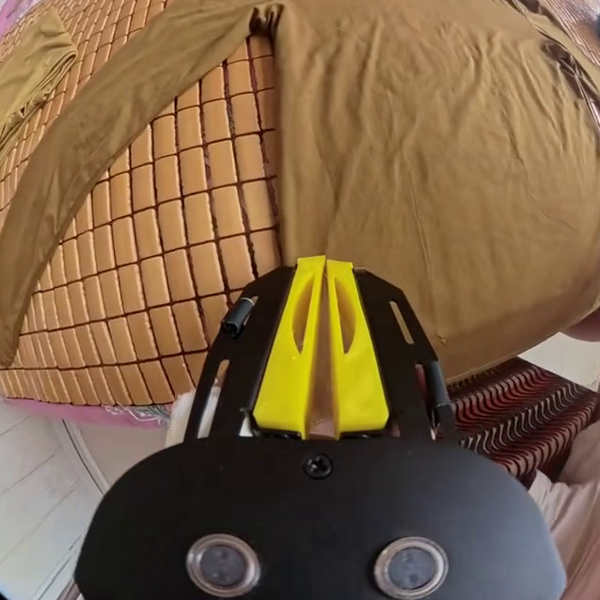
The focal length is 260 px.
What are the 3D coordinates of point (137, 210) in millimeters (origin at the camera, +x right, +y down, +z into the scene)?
(-141, -71, 196)

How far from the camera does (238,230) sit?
19.7 cm

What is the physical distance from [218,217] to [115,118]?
0.16 metres

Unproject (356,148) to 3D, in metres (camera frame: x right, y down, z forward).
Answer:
(0.044, -0.120, 0.185)

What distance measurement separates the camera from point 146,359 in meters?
0.21

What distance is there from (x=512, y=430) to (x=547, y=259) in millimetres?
276

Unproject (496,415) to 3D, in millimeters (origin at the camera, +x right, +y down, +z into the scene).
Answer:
(314, 205, 346)

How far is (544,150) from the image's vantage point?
0.18 m

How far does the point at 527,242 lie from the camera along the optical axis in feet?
0.63

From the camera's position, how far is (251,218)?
196 mm

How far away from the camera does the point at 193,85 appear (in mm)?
180

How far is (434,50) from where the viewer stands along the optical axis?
0.17 metres

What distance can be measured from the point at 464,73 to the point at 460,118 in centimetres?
6.5

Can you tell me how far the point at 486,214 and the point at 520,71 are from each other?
0.722 ft

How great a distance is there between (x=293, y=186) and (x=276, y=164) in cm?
2.4

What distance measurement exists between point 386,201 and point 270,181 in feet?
0.31

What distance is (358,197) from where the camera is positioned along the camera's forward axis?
0.626 feet

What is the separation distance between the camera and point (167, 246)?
19.9 centimetres
